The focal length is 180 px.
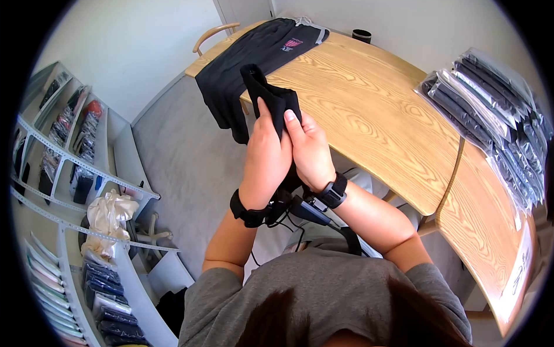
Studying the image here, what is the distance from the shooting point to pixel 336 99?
47.0 cm

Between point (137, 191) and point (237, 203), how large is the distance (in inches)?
50.30

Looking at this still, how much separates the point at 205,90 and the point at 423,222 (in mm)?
1053

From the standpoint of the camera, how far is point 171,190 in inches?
52.35

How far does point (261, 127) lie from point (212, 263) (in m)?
0.253

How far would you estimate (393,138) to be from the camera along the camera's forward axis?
0.394 meters

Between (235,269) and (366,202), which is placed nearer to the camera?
(366,202)

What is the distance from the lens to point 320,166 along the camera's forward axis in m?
0.247

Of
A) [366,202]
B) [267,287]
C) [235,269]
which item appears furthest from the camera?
[235,269]

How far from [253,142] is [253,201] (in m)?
0.084

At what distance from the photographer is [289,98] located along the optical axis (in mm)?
240

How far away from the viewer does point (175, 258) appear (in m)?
0.966

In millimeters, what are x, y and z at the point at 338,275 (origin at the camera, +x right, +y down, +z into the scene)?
(87, 145, 215)

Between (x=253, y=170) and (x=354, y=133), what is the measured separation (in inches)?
11.94

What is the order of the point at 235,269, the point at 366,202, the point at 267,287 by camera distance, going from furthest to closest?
1. the point at 235,269
2. the point at 366,202
3. the point at 267,287

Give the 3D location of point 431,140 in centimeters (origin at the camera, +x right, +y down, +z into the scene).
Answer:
(44.0, -10.1, 36.8)

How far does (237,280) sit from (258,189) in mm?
170

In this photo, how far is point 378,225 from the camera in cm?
24.5

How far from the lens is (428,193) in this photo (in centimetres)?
32.4

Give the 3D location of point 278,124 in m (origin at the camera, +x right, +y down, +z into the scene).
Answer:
(0.001, -0.070, 0.252)

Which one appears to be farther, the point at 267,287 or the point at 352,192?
the point at 352,192

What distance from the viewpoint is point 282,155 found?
0.256 meters
